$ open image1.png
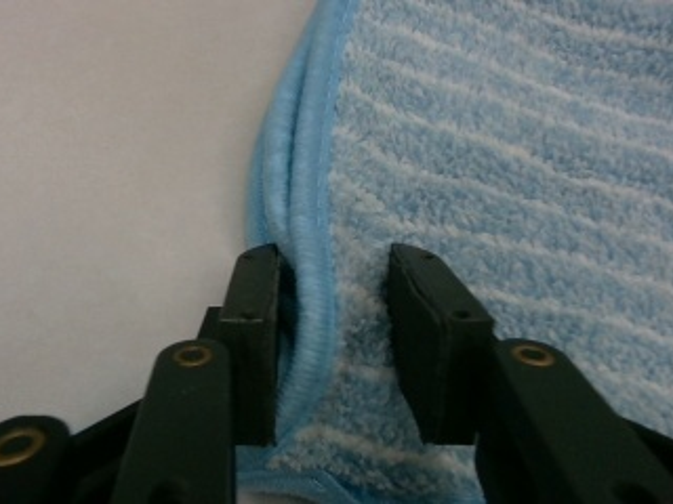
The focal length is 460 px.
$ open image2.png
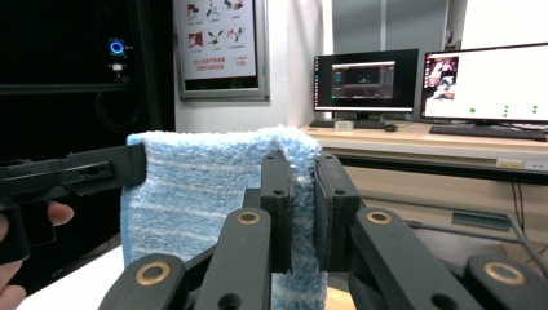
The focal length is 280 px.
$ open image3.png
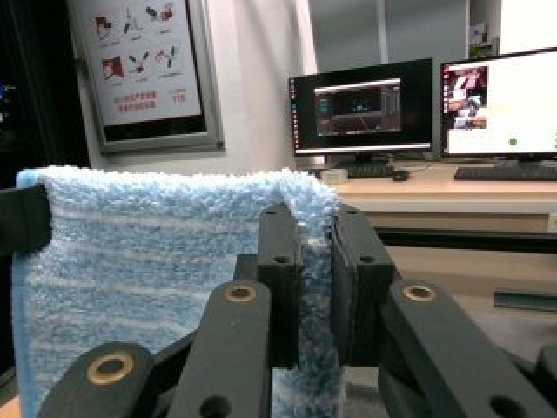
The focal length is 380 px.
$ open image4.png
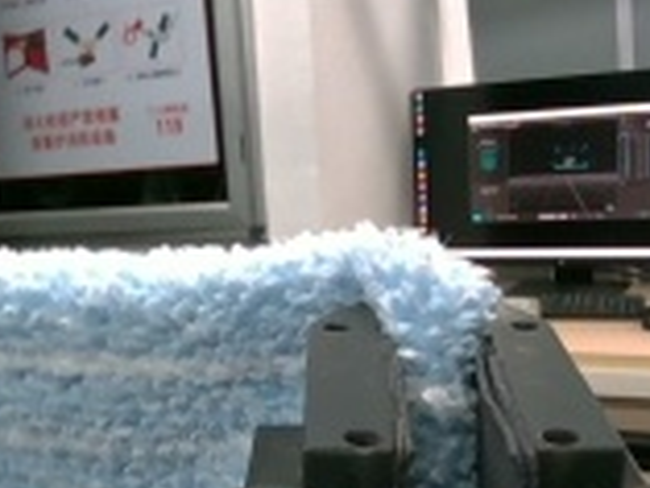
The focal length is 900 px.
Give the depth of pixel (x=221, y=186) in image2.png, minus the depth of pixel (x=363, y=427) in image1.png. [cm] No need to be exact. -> 6 centimetres.
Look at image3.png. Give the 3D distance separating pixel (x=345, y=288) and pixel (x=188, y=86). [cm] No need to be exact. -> Around 146 centimetres.
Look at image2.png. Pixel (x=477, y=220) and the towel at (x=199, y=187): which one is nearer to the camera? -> The towel at (x=199, y=187).
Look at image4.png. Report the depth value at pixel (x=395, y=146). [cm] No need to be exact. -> Around 179 centimetres.
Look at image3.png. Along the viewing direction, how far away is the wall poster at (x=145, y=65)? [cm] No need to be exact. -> Around 146 centimetres.
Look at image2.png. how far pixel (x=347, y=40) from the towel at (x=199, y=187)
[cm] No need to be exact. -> Around 202 centimetres.
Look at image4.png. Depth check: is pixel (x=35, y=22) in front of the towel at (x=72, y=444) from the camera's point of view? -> Nope.
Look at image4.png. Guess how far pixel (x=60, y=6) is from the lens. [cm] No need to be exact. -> Around 165 centimetres.
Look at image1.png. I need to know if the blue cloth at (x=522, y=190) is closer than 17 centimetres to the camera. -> Yep.
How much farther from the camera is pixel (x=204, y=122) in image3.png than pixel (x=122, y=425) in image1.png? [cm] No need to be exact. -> 137 centimetres.
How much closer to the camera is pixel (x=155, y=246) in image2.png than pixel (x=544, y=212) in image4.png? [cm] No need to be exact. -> 161 centimetres.
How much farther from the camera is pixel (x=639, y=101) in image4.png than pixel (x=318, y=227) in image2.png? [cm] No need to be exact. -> 156 centimetres.
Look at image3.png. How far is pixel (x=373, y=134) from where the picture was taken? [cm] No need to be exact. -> Around 163 centimetres.
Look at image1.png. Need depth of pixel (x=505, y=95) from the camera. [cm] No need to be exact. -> Around 12 centimetres.
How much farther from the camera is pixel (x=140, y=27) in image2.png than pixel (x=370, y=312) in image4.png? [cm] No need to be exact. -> 130 centimetres.
